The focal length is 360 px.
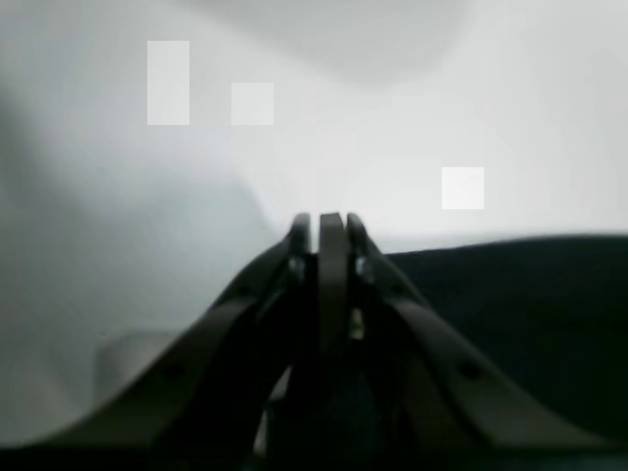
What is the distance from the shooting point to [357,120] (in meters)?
0.161

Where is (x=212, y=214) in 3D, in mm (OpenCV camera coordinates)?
(-44, -9, 158)

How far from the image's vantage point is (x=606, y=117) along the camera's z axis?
0.507ft

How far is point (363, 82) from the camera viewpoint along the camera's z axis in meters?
0.163

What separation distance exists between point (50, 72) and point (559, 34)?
0.241 metres

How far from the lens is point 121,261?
157 millimetres

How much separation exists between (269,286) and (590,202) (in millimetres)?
146

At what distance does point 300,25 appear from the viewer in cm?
16.9

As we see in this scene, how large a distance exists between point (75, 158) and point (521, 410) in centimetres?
19.0

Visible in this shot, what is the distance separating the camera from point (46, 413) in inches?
5.86

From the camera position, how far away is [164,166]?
0.534 ft

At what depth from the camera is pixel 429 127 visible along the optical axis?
158 mm

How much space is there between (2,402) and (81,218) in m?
0.083

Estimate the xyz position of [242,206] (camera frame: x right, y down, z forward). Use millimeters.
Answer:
(-31, -13, 158)

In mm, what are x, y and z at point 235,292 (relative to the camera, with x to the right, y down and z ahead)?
(-18, 13, 84)

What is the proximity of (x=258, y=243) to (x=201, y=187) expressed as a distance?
0.119ft

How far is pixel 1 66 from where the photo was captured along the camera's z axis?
17.6cm

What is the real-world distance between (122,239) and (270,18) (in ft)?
0.404
